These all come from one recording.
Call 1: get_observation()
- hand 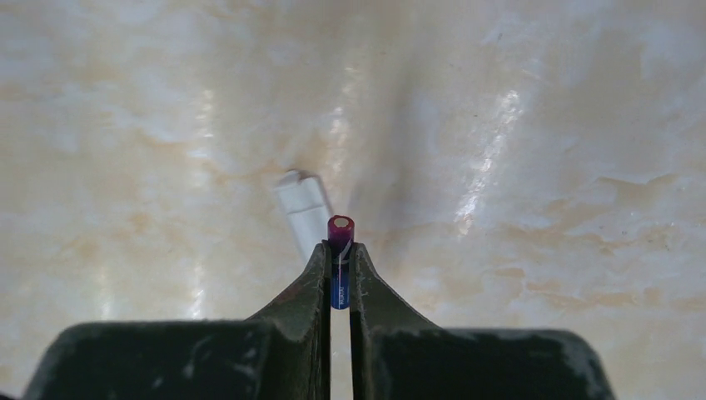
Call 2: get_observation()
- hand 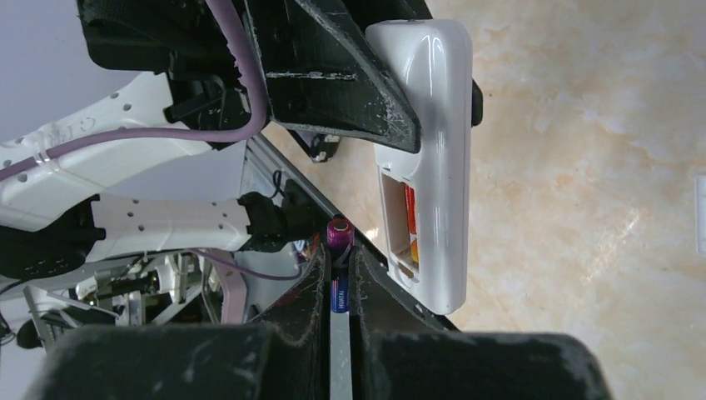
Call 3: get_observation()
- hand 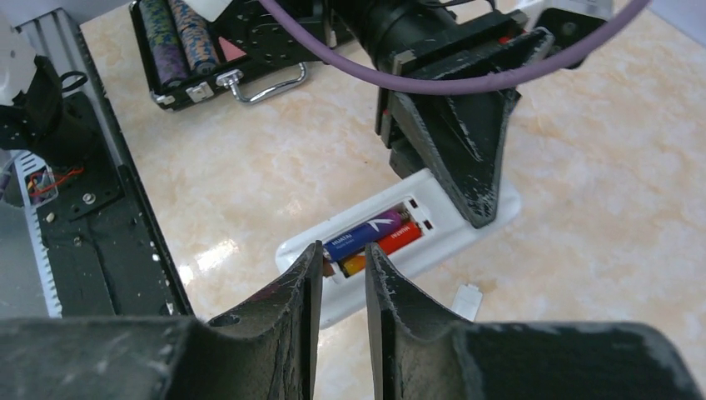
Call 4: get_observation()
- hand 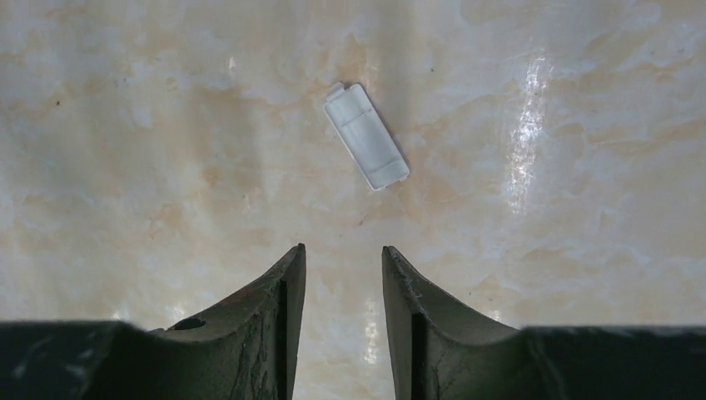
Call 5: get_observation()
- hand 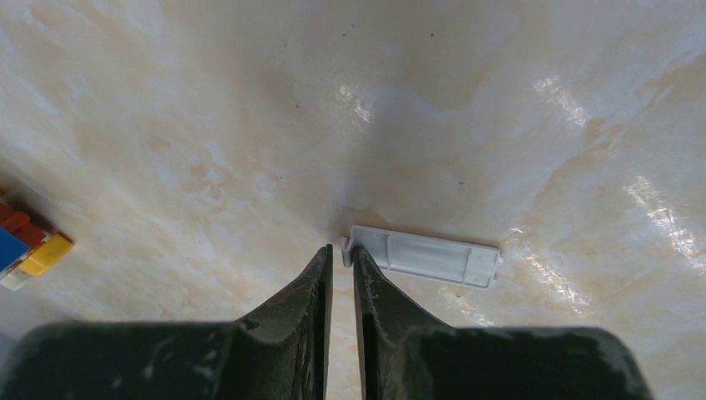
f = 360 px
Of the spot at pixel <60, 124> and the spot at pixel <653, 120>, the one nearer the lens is the spot at pixel <653, 120>.
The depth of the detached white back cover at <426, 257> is 14.1 cm.
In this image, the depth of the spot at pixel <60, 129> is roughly 15.8 cm.
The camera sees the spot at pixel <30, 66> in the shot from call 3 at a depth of 35.1 cm.
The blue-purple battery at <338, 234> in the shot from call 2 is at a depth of 13.7 cm.
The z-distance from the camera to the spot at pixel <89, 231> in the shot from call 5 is 21.7 cm.
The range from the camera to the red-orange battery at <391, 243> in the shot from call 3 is 17.9 cm.
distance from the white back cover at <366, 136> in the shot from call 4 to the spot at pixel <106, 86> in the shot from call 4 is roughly 16.2 cm
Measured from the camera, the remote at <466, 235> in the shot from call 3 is 18.3 cm away.
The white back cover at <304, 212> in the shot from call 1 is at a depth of 18.0 cm.
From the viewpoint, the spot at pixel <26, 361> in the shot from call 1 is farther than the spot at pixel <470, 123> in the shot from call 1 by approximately 11.9 cm.
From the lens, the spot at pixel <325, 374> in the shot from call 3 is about 34.8 cm away.
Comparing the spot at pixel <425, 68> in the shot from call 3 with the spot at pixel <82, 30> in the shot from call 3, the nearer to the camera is the spot at pixel <425, 68> in the shot from call 3.
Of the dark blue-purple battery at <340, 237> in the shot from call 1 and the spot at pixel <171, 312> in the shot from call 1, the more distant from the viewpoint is the spot at pixel <171, 312> in the shot from call 1.
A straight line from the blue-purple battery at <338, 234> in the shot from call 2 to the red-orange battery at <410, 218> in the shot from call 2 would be 3.8 cm long.
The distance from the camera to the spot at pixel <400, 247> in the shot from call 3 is 17.9 cm.
